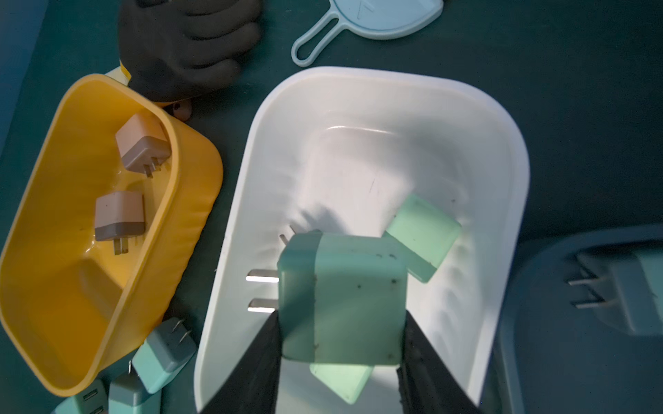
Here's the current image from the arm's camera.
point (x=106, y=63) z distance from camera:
30.0 cm
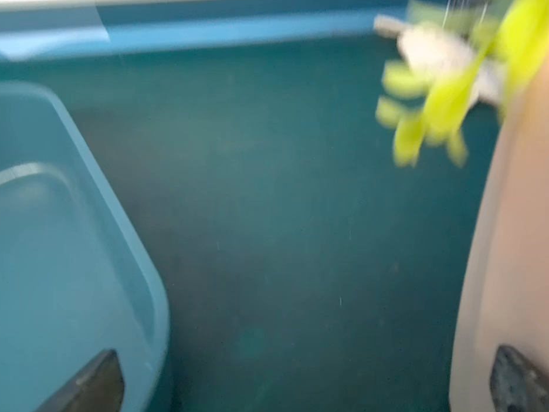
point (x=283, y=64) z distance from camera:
41.8 cm
